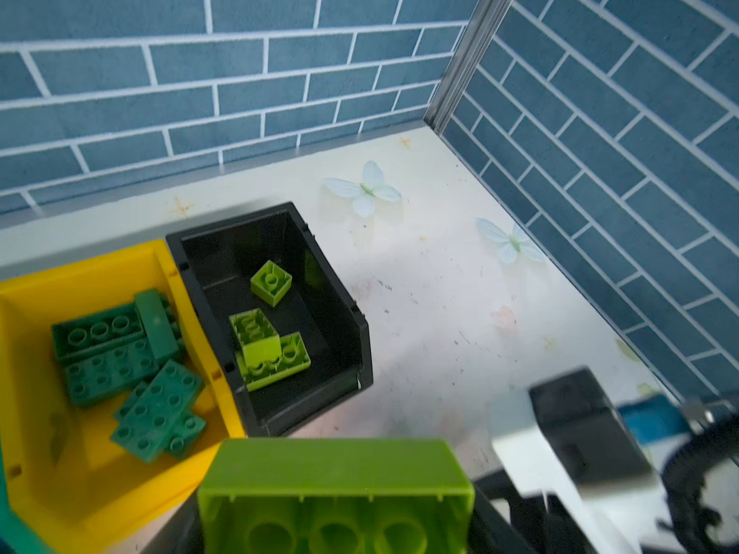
Looking through the camera, the point at (326, 362) is about 0.32 m away.
Measured in 3D, the distance from the point at (147, 316) to the point at (201, 127) is 0.24 m.
The camera is separated from the point at (10, 323) by 0.18 m.
distance from the point at (326, 362) to the point at (112, 232) is roughly 0.27 m
The z-distance from the camera to the point at (266, 367) is 0.27 m.
Measured from the camera, the closer of the point at (147, 316) and the point at (112, 232) is the point at (147, 316).
In this image, the depth of the point at (2, 287) is roughly 0.19 m.
The distance between the camera and the point at (201, 127) comes out to 0.38 m.
